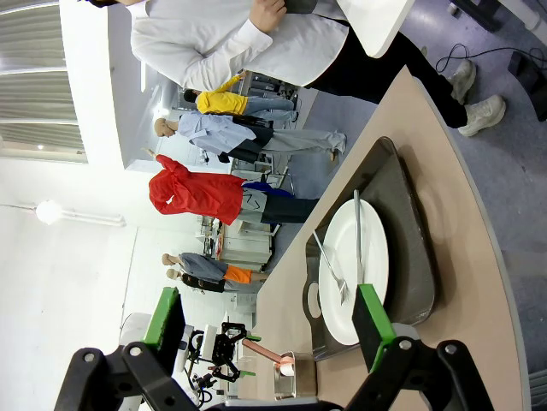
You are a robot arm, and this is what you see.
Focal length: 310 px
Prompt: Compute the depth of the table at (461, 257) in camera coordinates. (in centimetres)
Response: approx. 30.7 cm

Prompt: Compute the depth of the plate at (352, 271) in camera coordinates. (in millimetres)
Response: approx. 536 mm

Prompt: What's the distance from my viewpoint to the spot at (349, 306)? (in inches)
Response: approx. 21.0 in

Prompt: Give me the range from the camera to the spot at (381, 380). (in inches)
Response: approx. 3.0 in

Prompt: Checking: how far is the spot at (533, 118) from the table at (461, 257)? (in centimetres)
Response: approx. 104.1 cm

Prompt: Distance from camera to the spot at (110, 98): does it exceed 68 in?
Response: yes

